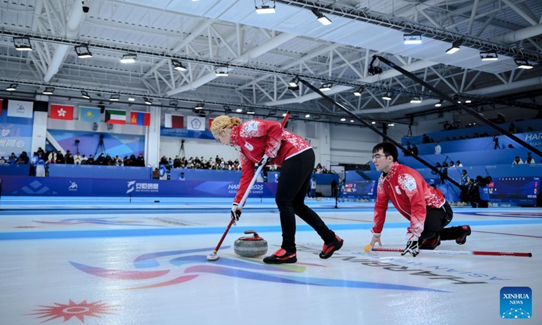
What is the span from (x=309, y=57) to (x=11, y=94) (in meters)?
16.3

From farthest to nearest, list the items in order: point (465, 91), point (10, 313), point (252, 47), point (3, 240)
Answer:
point (465, 91)
point (252, 47)
point (3, 240)
point (10, 313)

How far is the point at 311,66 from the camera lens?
2164 centimetres

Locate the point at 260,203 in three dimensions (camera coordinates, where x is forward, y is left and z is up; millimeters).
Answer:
(13867, 354, -1381)

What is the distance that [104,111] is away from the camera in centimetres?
2459

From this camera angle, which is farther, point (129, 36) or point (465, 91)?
point (465, 91)

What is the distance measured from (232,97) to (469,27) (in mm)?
17526

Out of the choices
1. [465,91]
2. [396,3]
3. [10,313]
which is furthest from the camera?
[465,91]

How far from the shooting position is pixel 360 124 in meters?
31.4

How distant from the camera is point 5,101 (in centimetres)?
2148

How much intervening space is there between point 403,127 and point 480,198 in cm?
1961

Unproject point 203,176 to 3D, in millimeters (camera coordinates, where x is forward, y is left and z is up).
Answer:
(21656, 3546, -731)

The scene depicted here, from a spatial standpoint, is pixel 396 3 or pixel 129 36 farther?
pixel 129 36

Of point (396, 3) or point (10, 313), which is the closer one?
point (10, 313)

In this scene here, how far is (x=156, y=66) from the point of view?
21438 mm

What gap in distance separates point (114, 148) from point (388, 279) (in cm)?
2502

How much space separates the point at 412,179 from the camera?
3.28 m

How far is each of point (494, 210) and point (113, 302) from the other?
11.7 metres

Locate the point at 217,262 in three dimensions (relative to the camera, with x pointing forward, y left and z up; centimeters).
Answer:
(289, 37, -70)

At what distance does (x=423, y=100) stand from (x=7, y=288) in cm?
2544

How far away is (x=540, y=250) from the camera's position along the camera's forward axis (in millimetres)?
3664

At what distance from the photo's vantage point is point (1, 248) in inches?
134

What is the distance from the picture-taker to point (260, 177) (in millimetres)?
19531
